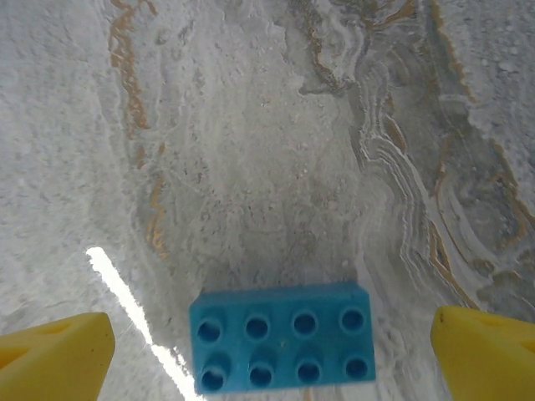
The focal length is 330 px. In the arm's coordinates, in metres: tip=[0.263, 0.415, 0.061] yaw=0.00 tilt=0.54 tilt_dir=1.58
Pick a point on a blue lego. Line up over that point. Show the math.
Blue lego: at (296, 336)
Going straight down, the gripper lands at: (272, 308)
Offset right in the picture ≈ 0.008 m
Offset up in the picture ≈ -0.010 m
Picture right, in the arm's axes = (cos(yaw), sin(yaw)) = (cos(0.00), sin(0.00)) = (1.000, 0.000)
Picture up, in the arm's axes = (-sin(yaw), cos(yaw)) = (0.000, 1.000)
Move = offset right × picture right + offset up × picture up = 0.008 × (1.000, 0.000) + (-0.010) × (0.000, 1.000) = (0.008, -0.010) m
Goal = tip + move = (0.263, 0.415) + (0.008, -0.010) = (0.271, 0.405) m
Length of the move = √(0.008² + (-0.010)²) = 0.013 m
Lined up to begin with (within 0.02 m)? 0.013 < 0.02, so yes
